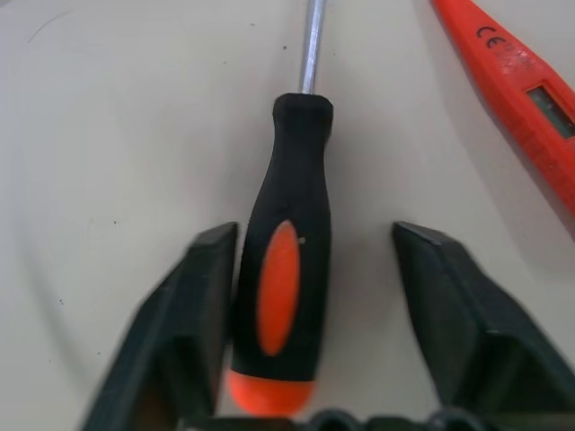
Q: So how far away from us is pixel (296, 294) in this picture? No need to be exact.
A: About 3 inches
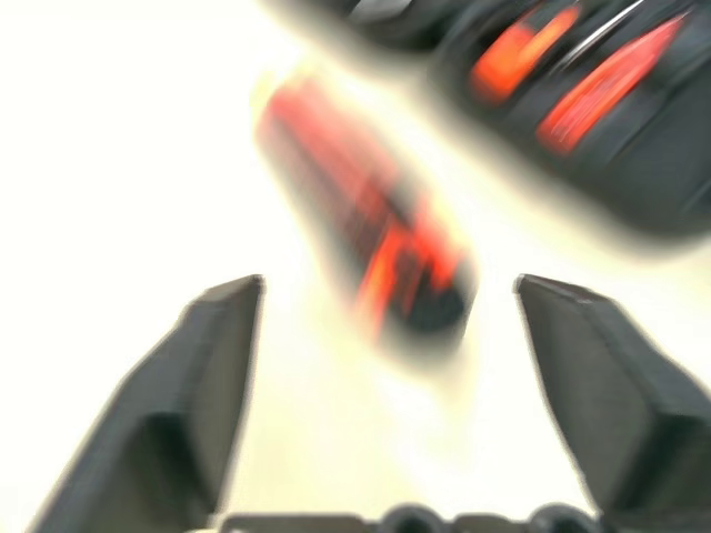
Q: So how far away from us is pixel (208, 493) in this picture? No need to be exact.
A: About 3 inches
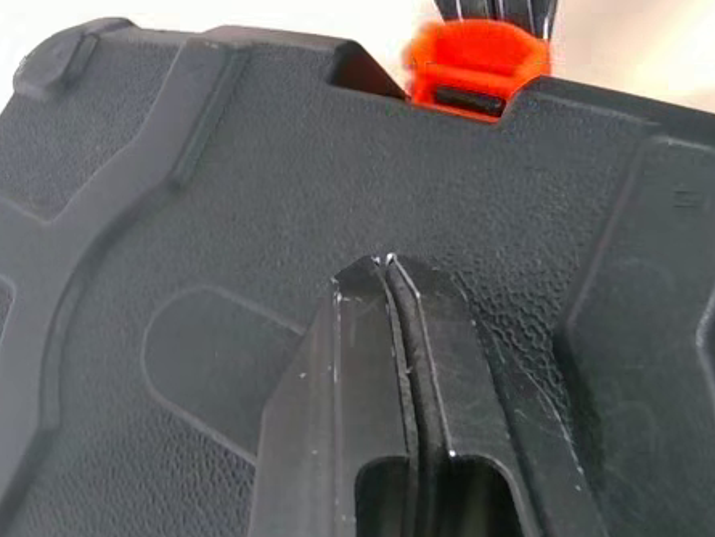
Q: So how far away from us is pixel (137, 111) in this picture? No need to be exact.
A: About 6 inches
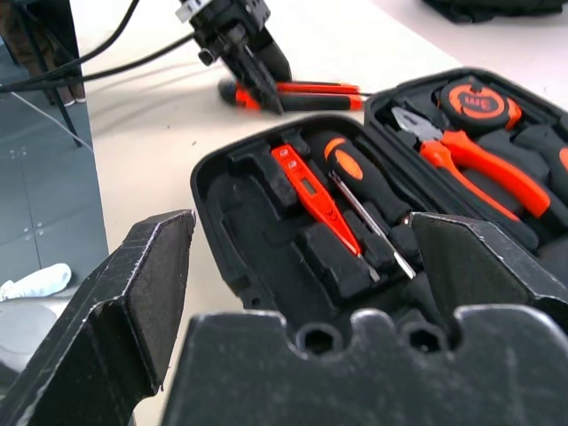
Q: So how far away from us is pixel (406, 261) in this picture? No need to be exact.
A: About 8 inches
